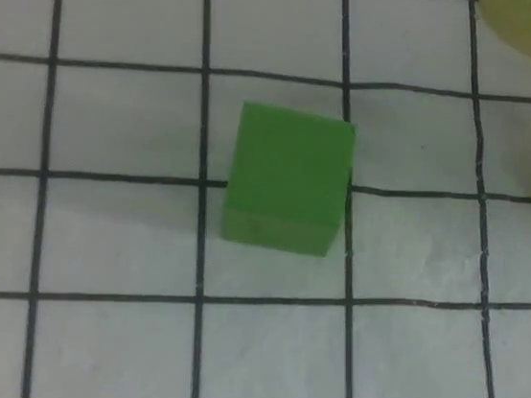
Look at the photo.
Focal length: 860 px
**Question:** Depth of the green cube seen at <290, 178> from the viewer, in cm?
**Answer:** 26 centimeters

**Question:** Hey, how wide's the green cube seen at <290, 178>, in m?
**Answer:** 0.03 meters

